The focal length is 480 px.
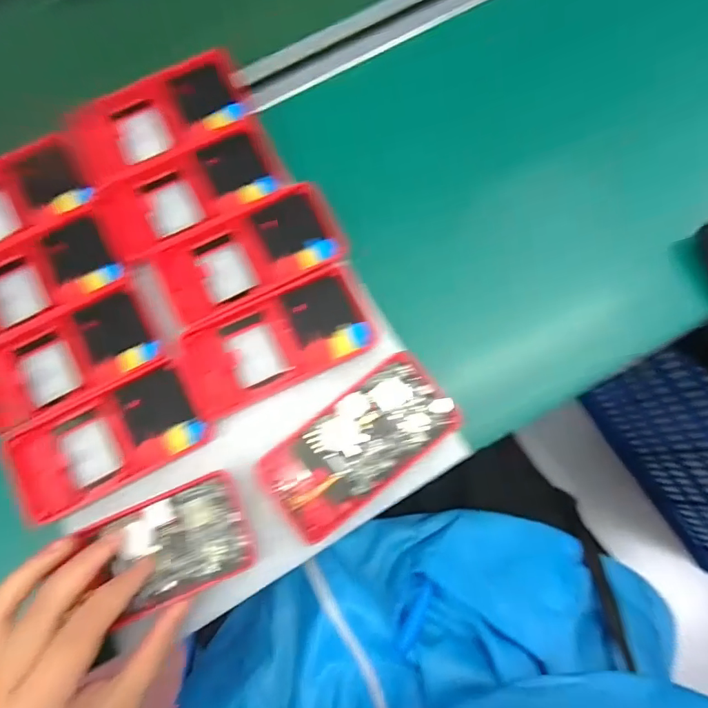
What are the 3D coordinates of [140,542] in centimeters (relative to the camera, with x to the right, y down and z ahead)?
(-12.9, 11.3, 28.2)

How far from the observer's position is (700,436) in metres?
0.84

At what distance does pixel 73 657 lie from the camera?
9.24 inches

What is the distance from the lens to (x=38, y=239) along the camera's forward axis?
33.0cm

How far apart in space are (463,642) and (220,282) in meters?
0.31

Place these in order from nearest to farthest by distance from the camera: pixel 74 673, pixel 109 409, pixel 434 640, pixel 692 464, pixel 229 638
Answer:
pixel 74 673, pixel 109 409, pixel 434 640, pixel 229 638, pixel 692 464

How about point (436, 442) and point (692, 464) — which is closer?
point (436, 442)

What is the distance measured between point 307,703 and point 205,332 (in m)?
0.27

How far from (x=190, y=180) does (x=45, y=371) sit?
16.7cm

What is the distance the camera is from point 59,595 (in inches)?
9.76

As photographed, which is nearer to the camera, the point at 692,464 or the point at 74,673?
the point at 74,673

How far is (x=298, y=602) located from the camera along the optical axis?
0.38 metres

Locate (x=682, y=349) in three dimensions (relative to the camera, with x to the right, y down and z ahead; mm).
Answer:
(479, -5, 715)

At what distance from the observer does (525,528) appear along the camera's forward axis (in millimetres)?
415

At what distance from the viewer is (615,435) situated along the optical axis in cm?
103.4

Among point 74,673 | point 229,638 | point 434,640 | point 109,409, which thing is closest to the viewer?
point 74,673

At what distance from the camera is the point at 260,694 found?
36.2 centimetres

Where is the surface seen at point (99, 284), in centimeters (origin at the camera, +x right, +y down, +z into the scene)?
(-17.5, -4.8, 32.7)

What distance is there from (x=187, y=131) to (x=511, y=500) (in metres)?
0.40

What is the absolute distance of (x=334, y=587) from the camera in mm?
366

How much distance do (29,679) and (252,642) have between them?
0.20m

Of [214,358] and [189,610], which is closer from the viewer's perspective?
[189,610]

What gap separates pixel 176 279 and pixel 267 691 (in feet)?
1.04
